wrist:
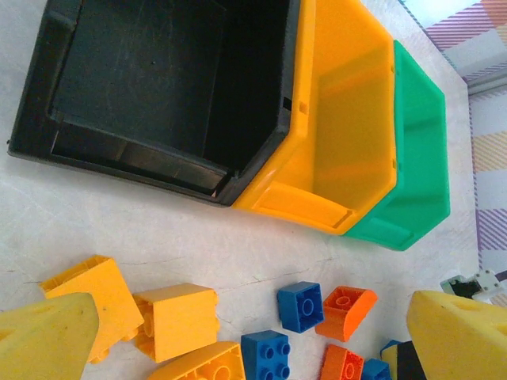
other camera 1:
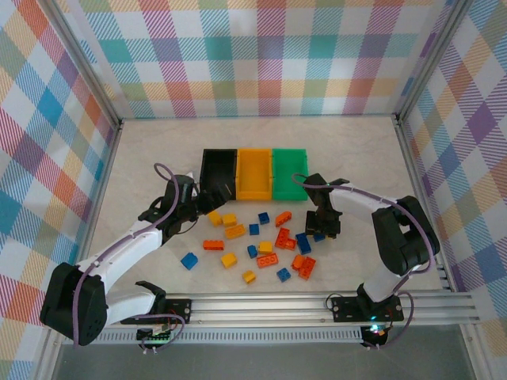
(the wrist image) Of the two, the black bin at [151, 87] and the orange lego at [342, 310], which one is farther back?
The orange lego
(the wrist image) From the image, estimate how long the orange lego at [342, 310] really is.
5.6 cm
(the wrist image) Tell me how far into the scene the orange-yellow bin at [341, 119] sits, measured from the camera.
29.5 cm
